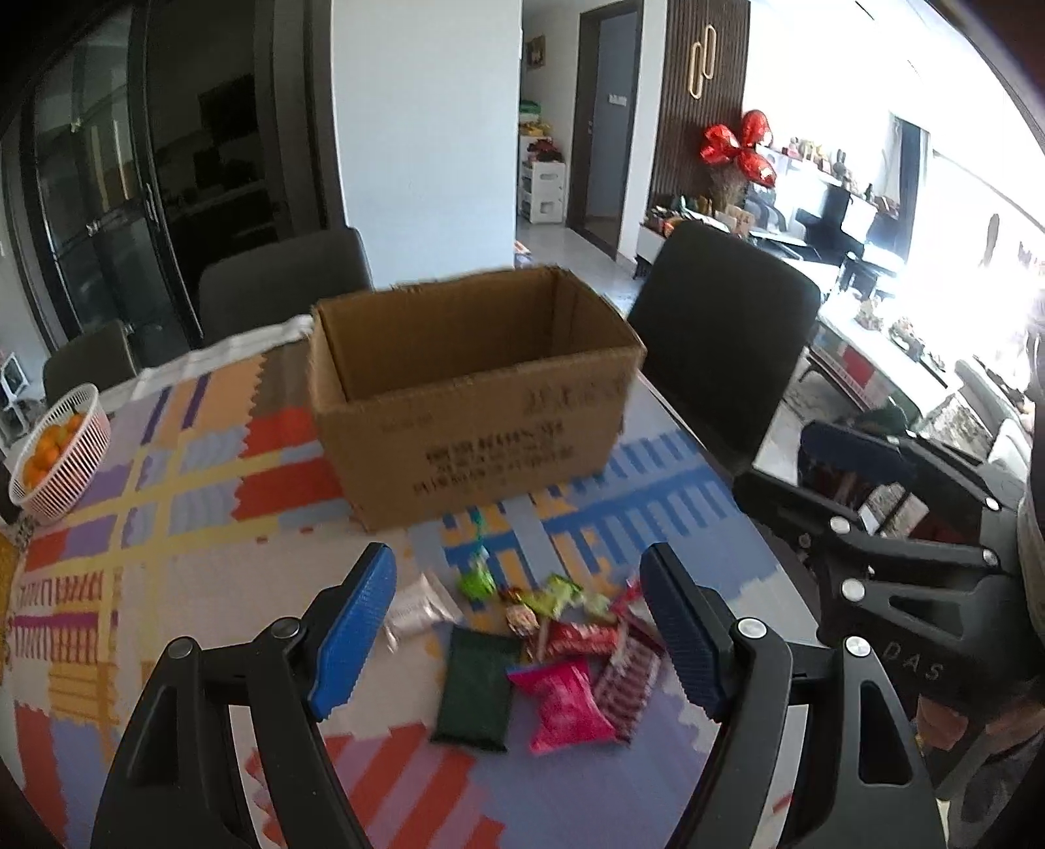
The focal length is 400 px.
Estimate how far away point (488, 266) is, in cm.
141.3
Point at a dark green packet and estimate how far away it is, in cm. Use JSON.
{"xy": [477, 691], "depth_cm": 23.7}
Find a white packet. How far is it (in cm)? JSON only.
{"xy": [418, 605], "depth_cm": 26.4}
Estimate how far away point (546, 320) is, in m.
0.397
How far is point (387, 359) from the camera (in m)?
0.366
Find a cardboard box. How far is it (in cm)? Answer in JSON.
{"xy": [451, 396], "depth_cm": 24.0}
